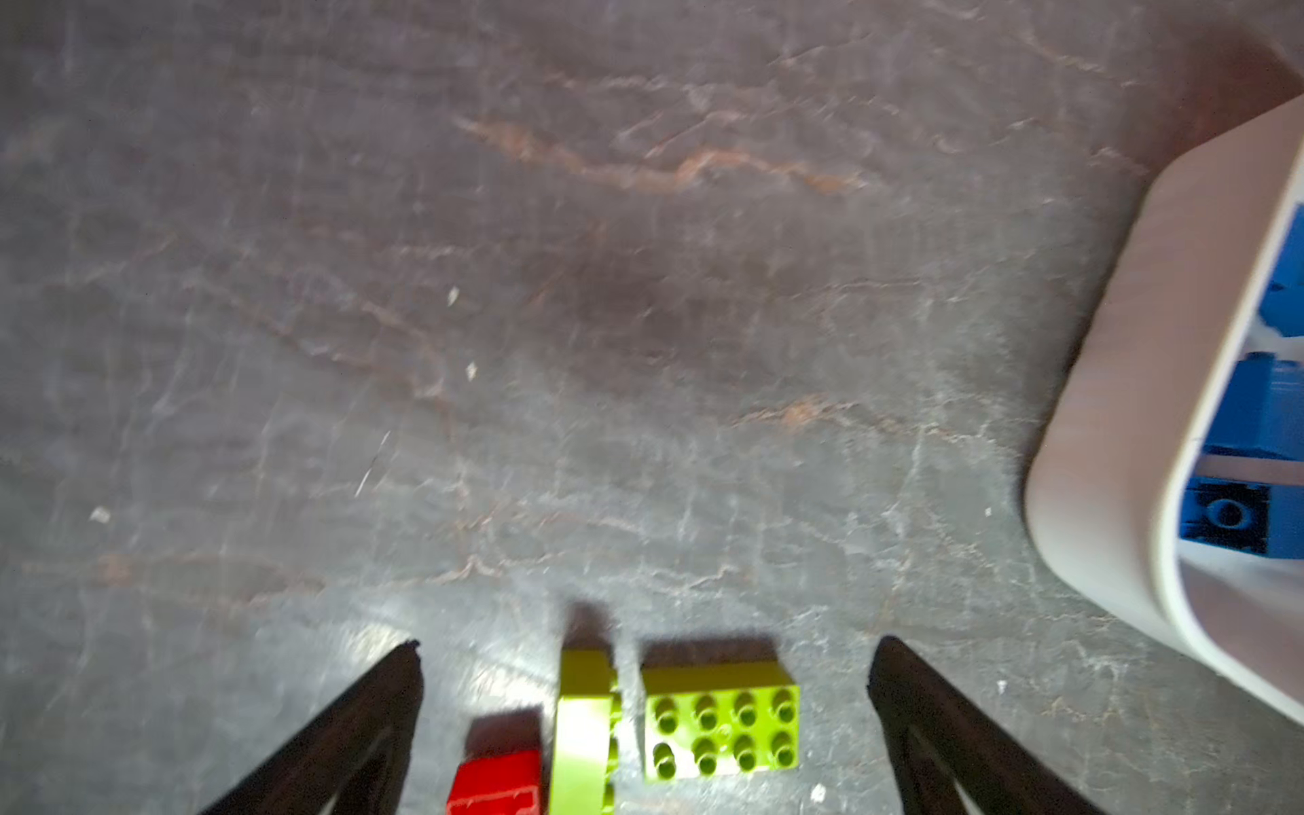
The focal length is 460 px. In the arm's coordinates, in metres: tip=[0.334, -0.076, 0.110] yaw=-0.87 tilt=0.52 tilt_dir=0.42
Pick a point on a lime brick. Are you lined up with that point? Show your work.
Lime brick: pixel (722, 717)
Spot straight below the gripper: (604, 542)
Error right in the image ≈ 0.045 m
Error up in the image ≈ -0.063 m
Image right, in the arm's axes = (cos(yaw), sin(yaw)) = (cos(-0.87), sin(-0.87)) = (0.645, -0.764)
Image up, in the arm's axes = (-sin(yaw), cos(yaw)) = (0.764, 0.645)
Move = error right × image right + error up × image up = 0.045 × (0.645, -0.764) + (-0.063) × (0.764, 0.645) = (-0.019, -0.075) m
Target = tip + move = (0.334, -0.076) + (-0.019, -0.075) = (0.315, -0.151) m
Length of the move = √((-0.019)² + (-0.075)²) = 0.077 m
Lined up (within 0.02 m)? 0.077 ≥ 0.02, so no
